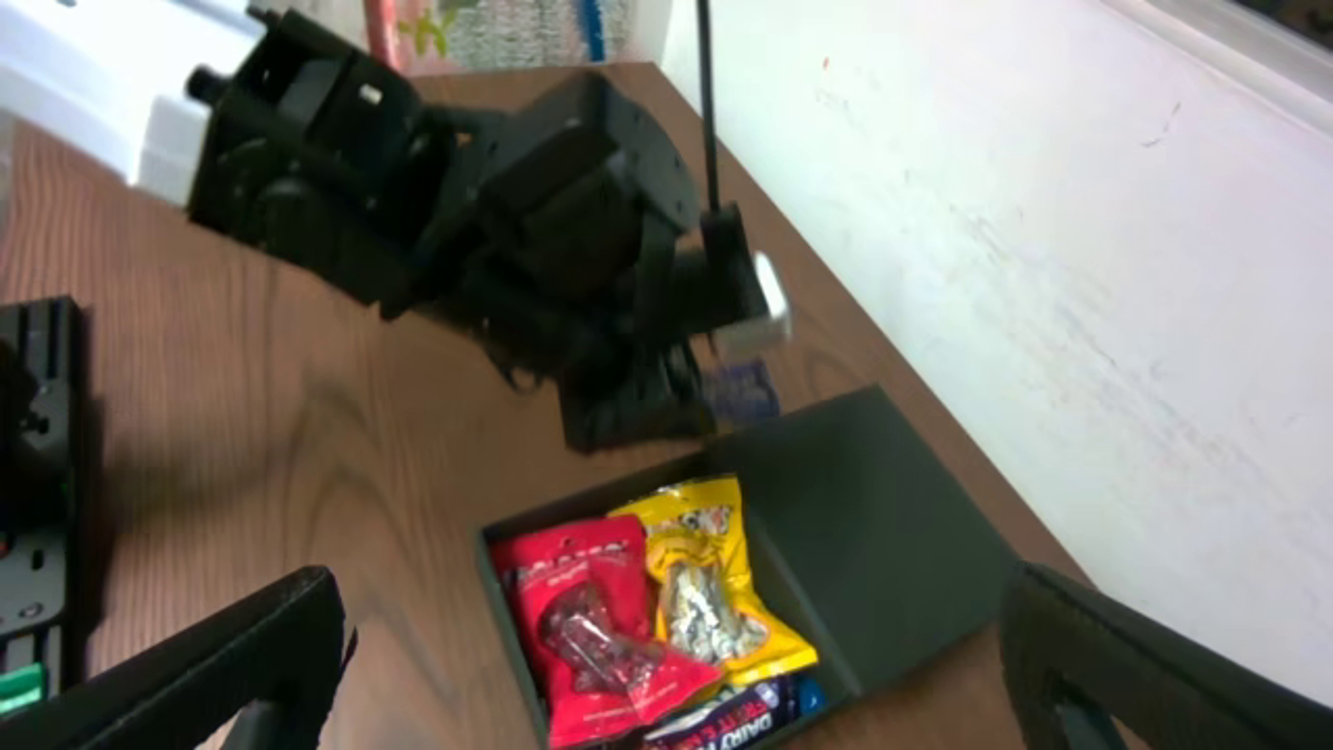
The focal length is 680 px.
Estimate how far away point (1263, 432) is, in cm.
49.1
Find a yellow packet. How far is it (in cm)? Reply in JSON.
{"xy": [715, 621], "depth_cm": 45.3}
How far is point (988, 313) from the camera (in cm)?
67.1
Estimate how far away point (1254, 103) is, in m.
0.454
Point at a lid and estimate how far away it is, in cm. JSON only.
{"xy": [896, 555], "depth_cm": 48.7}
